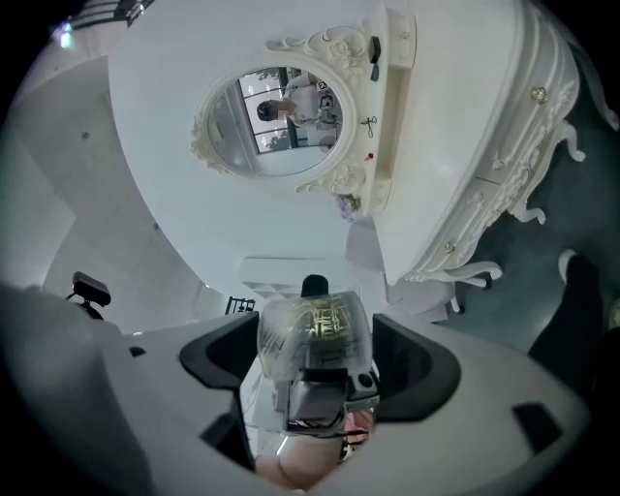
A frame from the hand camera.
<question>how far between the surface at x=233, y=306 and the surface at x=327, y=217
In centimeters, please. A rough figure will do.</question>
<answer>around 381 cm</answer>
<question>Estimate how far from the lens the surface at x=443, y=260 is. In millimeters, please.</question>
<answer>around 363 mm</answer>
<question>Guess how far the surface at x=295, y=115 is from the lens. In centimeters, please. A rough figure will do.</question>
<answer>around 44 cm</answer>
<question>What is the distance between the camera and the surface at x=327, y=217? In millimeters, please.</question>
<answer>around 877 mm</answer>
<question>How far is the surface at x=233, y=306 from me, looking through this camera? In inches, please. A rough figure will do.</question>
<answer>around 135 in</answer>
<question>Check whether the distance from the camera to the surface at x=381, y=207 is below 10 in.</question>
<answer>nope</answer>
